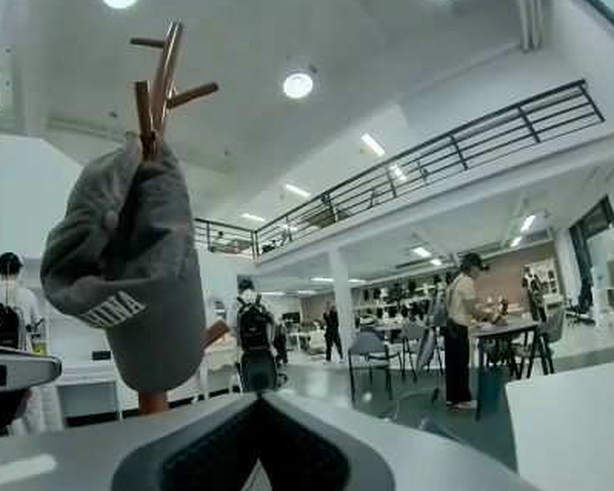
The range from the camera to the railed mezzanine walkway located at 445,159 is 3.71 meters.
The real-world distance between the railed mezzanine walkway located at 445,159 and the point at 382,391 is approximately 3.67 meters.
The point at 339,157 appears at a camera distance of 5.42 meters.
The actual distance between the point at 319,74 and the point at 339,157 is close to 1.93 meters.
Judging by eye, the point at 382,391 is 2.55 meters from the camera.
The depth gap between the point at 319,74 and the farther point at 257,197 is 2.57 meters.
